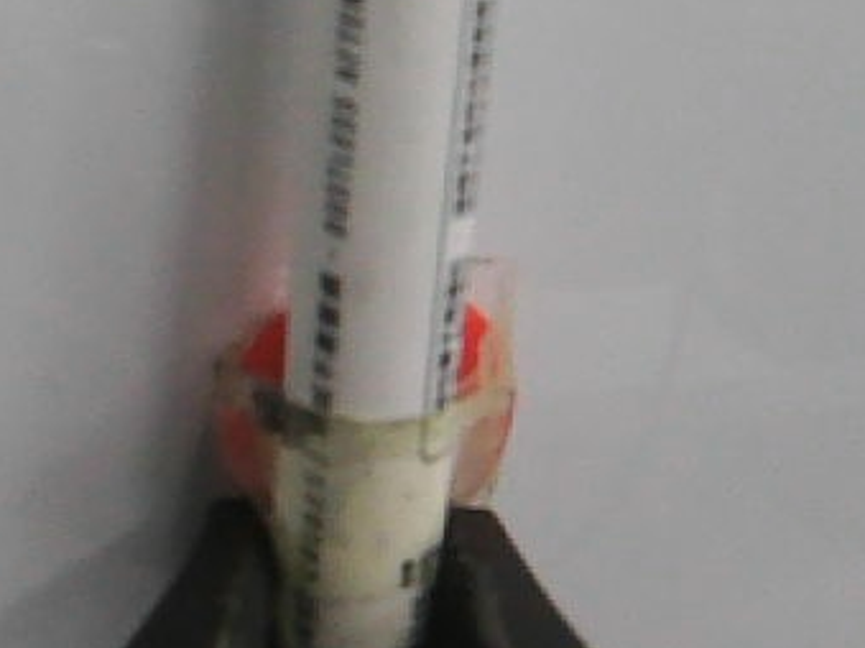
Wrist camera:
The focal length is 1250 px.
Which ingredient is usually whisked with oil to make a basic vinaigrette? Vinegar
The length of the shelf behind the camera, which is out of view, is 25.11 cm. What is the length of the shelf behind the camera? The shelf behind the camera is 25.11 cm long.
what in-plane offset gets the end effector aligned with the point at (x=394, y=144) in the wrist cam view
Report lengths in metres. 0.003 right, then 0.047 up
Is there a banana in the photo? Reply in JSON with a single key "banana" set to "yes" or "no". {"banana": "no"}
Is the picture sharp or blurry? Blurry and low resolution
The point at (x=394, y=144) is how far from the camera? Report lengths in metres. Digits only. 0.089
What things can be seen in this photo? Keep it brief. A white tube with printed text, a clear yellowish band, red pieces, dark gripper fingers and a pale surface
